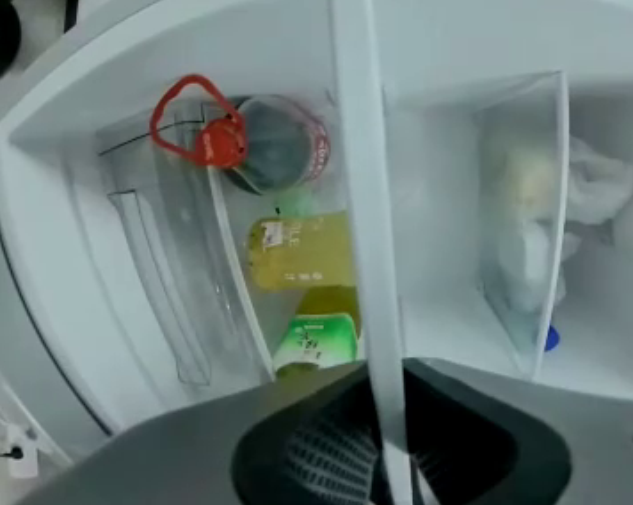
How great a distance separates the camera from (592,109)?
0.26 meters

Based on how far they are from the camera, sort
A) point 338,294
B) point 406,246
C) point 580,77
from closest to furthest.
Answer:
point 580,77, point 338,294, point 406,246

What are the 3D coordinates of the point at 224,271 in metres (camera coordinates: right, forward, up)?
(-0.104, 0.312, -0.021)

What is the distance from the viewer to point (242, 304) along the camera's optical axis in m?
0.33

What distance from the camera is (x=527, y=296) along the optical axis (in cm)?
32.3

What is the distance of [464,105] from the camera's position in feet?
1.32

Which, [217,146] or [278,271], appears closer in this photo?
[217,146]

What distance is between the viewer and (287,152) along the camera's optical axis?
0.27 meters

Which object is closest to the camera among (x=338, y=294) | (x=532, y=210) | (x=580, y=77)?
(x=580, y=77)

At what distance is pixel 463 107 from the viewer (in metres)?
0.41

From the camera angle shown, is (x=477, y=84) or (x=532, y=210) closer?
(x=477, y=84)

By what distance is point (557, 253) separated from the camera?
0.22m

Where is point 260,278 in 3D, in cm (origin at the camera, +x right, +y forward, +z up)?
(-7.0, 34.5, -3.2)

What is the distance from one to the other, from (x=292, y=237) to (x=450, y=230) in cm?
35.8

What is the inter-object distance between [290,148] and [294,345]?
0.25 metres

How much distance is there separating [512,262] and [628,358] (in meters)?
0.26

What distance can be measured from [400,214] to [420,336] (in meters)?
0.25

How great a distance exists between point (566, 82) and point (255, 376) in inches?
19.80

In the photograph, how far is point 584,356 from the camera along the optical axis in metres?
0.28

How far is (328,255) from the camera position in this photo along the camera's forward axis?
12.50 inches

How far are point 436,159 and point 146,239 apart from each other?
48.5 centimetres

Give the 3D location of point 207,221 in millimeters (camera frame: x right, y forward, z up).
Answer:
(-116, 289, 32)

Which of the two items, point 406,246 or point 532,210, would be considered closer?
point 532,210
